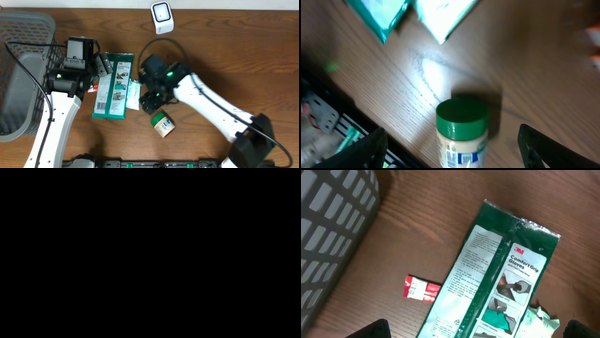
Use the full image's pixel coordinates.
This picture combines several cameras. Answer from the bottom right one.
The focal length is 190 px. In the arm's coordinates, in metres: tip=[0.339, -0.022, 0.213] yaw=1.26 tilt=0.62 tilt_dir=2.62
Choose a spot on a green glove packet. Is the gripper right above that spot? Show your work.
Green glove packet: at (491, 303)
Spot straight below the gripper: (455, 304)
Gap right in the image ≈ 0.055 m
Gap up in the image ≈ 0.002 m
Image right, in the arm's axes = (cos(yaw), sin(yaw)) = (cos(1.26), sin(1.26)) = (0.306, 0.952)
Image up, in the arm's axes = (-sin(yaw), cos(yaw)) = (-0.952, 0.306)
Move = gap right × image right + gap up × image up = 0.055 × (0.306, 0.952) + 0.002 × (-0.952, 0.306) = (0.015, 0.053) m
Goal = tip + move = (0.339, -0.022) + (0.015, 0.053) = (0.354, 0.031) m
Distance to move = √(0.015² + 0.053²) = 0.055 m
Lined up (within 0.02 m)? 0.055 ≥ 0.02, so no
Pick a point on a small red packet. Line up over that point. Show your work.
Small red packet: at (422, 290)
Spot straight below the gripper: (455, 304)
Gap right in the image ≈ -0.051 m
Gap up in the image ≈ 0.020 m
Image right, in the arm's axes = (cos(yaw), sin(yaw)) = (cos(1.26), sin(1.26)) = (0.306, 0.952)
Image up, in the arm's axes = (-sin(yaw), cos(yaw)) = (-0.952, 0.306)
Move = gap right × image right + gap up × image up = -0.051 × (0.306, 0.952) + 0.020 × (-0.952, 0.306) = (-0.035, -0.042) m
Goal = tip + move = (0.339, -0.022) + (-0.035, -0.042) = (0.304, -0.064) m
Distance to move = √((-0.035)² + (-0.042)²) = 0.055 m
Lined up to begin with (within 0.02 m)? 0.055 ≥ 0.02, so no
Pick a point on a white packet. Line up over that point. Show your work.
White packet: at (536, 332)
Spot straight below the gripper: (455, 304)
Gap right in the image ≈ 0.125 m
Gap up in the image ≈ -0.042 m
Image right, in the arm's axes = (cos(yaw), sin(yaw)) = (cos(1.26), sin(1.26)) = (0.306, 0.952)
Image up, in the arm's axes = (-sin(yaw), cos(yaw)) = (-0.952, 0.306)
Move = gap right × image right + gap up × image up = 0.125 × (0.306, 0.952) + (-0.042) × (-0.952, 0.306) = (0.078, 0.106) m
Goal = tip + move = (0.339, -0.022) + (0.078, 0.106) = (0.417, 0.084) m
Distance to move = √(0.078² + 0.106²) = 0.132 m
Lined up to begin with (within 0.02 m)? 0.132 ≥ 0.02, so no
